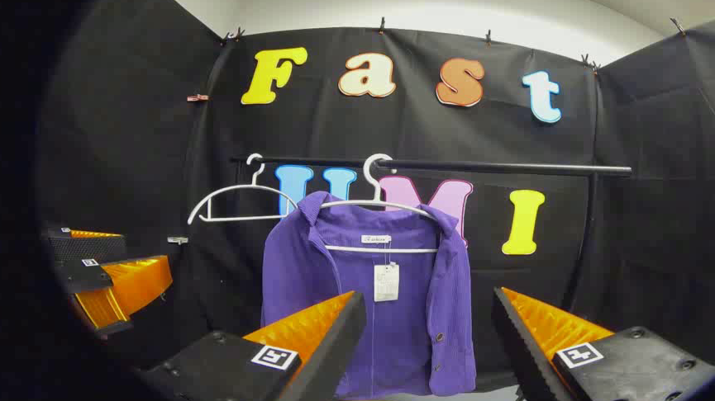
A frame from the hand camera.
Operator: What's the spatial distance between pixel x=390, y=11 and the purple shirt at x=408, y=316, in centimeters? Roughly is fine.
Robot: around 142 cm
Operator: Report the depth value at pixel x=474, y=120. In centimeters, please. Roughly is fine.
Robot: around 91 cm
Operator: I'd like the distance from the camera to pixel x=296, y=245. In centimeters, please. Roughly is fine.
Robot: around 45 cm
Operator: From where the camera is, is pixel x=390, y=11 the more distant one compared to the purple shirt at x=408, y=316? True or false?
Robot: true
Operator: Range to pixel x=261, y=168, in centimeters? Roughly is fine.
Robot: around 71 cm
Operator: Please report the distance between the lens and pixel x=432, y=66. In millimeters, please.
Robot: around 922 mm
